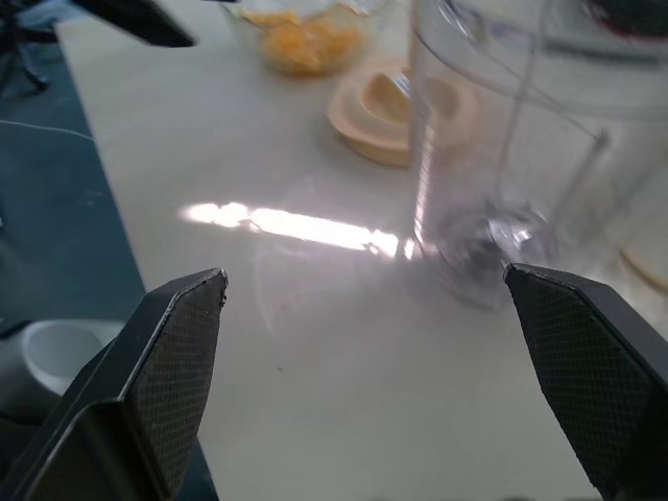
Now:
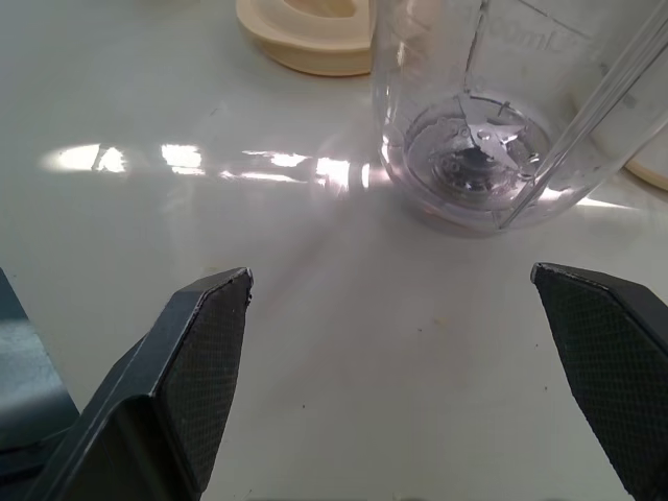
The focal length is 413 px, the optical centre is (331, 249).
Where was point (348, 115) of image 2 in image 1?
[403, 198]
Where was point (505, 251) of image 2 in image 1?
[512, 326]
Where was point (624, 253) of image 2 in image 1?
hidden
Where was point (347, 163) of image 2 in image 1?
[396, 238]
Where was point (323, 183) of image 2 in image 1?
[375, 252]
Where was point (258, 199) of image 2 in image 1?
[323, 259]
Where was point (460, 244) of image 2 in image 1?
[475, 315]
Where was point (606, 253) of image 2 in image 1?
hidden
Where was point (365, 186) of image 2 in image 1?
[409, 259]
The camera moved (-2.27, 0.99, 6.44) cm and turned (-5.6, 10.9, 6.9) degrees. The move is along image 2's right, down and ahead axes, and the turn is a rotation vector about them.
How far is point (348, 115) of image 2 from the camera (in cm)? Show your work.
In image 1: (403, 198)
Lens distortion: small
With the camera's turn undone = (403, 198) rotated by (5.6, -10.9, -6.9) degrees = (315, 154)
Shift in y = 154 - 115 = 39 px
Pixels from centre = 154 - 249 = -95 px
Depth = (focal length * move down - pixels from centre * move ahead) / shift = (413 * 0.99 - (-95) * 6.44) / 39 = (408.87 - (-611.8)) / 39 = 1020.67 / 39 = 26.2 cm
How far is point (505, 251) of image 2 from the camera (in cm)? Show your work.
In image 1: (512, 326)
Lens distortion: small
With the camera's turn undone = (512, 326) rotated by (5.6, -10.9, -6.9) degrees = (428, 265)
Shift in x = 428 - 505 = -77 px
Pixels from centre = 428 - 331 = 97 px
Depth = (focal length * move right - pixels from centre * move ahead) / shift = (413 * (-2.27) - 97 * 6.44) / (-77) = (-937.51 - 624.68) / (-77) = -1562.19 / (-77) = 20.3 cm
